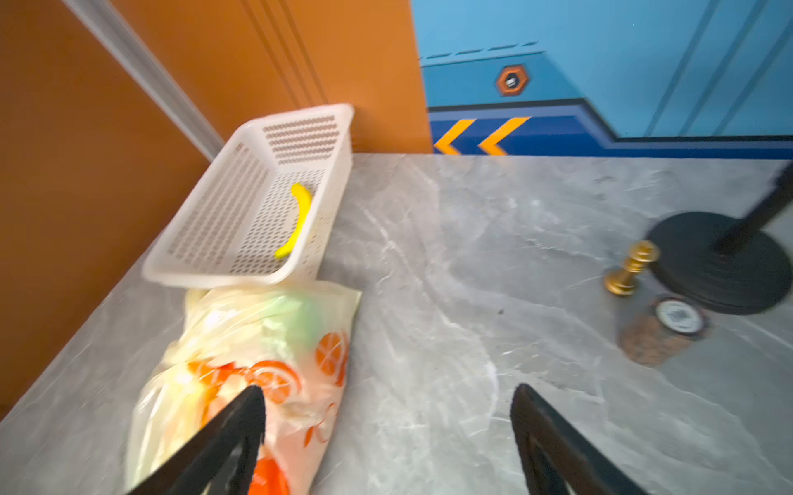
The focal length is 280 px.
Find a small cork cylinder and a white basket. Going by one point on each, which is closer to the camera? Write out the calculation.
Small cork cylinder: pixel (673, 324), depth: about 23.2 cm
White basket: pixel (235, 220), depth: about 54.6 cm
Depths: 23.2 < 54.6
Closer: small cork cylinder
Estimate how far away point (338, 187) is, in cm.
49.6
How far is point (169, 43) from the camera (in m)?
0.57
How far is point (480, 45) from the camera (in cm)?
39.4
